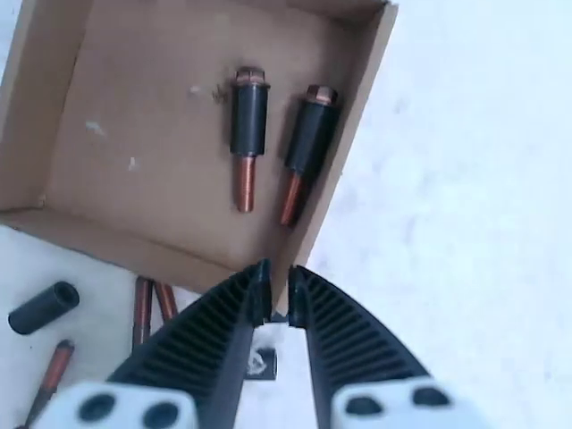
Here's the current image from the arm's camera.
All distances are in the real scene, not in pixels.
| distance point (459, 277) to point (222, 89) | 16.4 cm |
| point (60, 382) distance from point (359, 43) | 25.4 cm |
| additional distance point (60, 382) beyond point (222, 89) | 3.4 cm |
